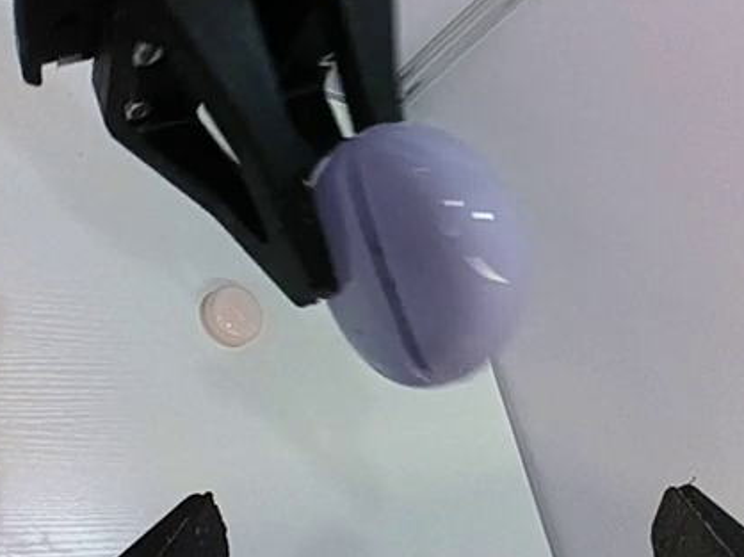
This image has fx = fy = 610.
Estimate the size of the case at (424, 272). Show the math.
Real size ≈ 4.7 cm
Edges: (402, 124), (441, 384)
Size in the image = √((441 − 402)² + (384 − 124)²) = 263 px
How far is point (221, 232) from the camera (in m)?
0.513
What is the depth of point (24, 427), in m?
0.310
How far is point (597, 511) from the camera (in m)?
0.550
